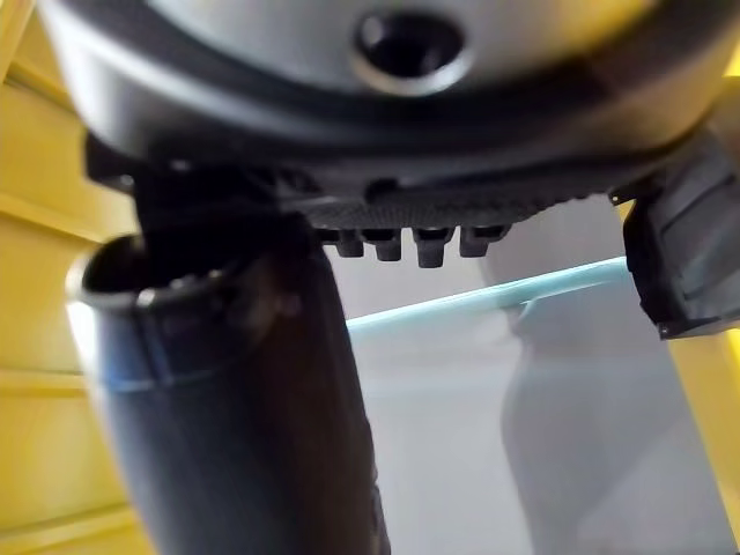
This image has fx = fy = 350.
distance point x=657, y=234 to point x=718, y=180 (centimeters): 2.3
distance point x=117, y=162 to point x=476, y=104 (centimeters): 6.4
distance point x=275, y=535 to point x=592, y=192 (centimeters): 9.1
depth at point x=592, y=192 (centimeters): 6.9
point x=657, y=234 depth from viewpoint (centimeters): 12.8
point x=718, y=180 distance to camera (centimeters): 11.3
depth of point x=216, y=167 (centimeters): 6.0
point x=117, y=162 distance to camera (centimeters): 6.4
